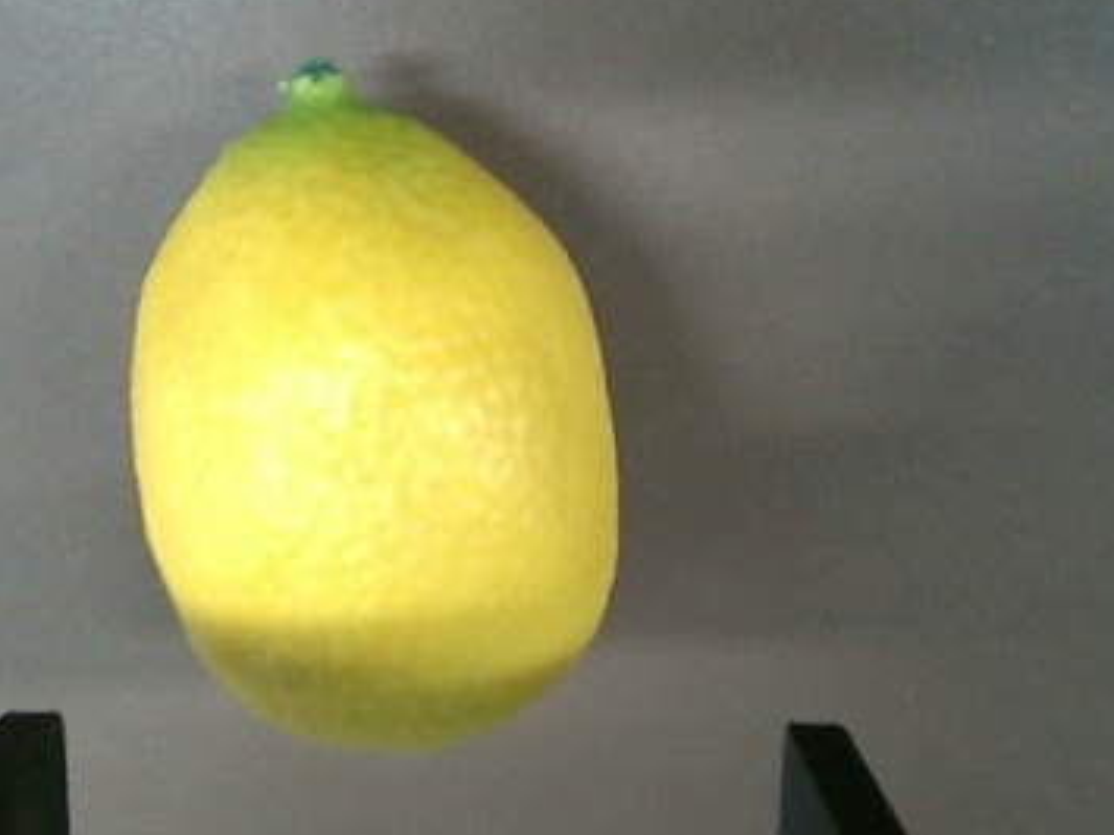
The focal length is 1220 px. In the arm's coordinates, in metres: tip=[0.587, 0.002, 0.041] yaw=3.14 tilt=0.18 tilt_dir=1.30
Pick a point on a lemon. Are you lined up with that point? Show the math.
Lemon: at (374, 437)
Spot straight below the gripper: (451, 631)
Gap right in the image ~ -0.001 m
Gap up in the image ~ 0.058 m
Image right, in the arm's axes = (cos(yaw), sin(yaw)) = (cos(3.14), sin(3.14)) = (-1.000, 0.002)
Image up, in the arm's axes = (-sin(yaw), cos(yaw)) = (-0.002, -1.000)
Move = gap right * image right + gap up * image up = -0.001 * (-1.000, 0.002) + 0.058 * (-0.002, -1.000) = (0.001, -0.058) m
Target = tip + move = (0.587, 0.002) + (0.001, -0.058) = (0.588, -0.056) m
Length of the move = sqrt(0.001**2 + (-0.058)**2) = 0.058 m
Lined up (within 0.02 m)? 0.058 >= 0.02, so no
